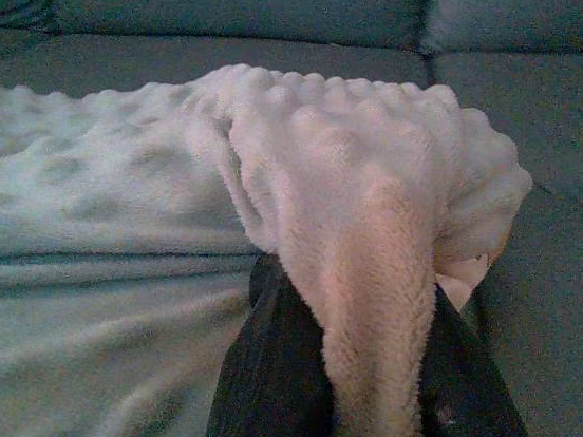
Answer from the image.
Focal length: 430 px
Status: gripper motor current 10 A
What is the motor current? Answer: The gripper motor current is 10 A.
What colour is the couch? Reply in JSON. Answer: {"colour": "dark grey"}
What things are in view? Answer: A fuzzy blanket, a couch and dark gripper jaws.
what is the distance from camera to pixel (182, 345) minus the distance to the fleece seen at (371, 230)
(Unit: cm) Format: JSON Answer: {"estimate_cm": 2.7}
depth from camera for pixel (302, 334)
(Unit: cm) Format: JSON Answer: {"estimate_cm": 6.3}
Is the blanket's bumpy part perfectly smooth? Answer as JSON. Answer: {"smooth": false, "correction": "it has raised bumps"}
